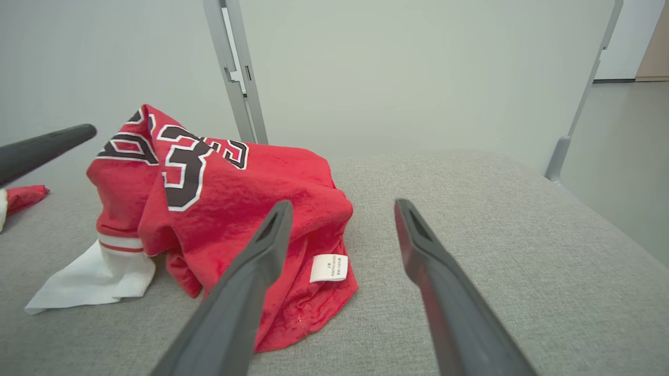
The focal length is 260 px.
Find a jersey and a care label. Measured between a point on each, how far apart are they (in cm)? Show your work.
Jersey: pixel (191, 188), depth: about 19.4 cm
Care label: pixel (328, 268), depth: about 21.7 cm
Offset across the image: about 12.3 cm
Depth offset = 21.7 - 19.4 = 2.3 cm
Straight-line distance = sqrt(offset across the image^2 + depth offset^2) = sqrt(12.3^2 + 2.3^2) = 12.5 cm
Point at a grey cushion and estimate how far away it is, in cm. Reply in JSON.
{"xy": [572, 285], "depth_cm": 21.5}
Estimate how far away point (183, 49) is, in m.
0.632
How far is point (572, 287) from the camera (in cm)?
21.3
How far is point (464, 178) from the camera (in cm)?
37.2
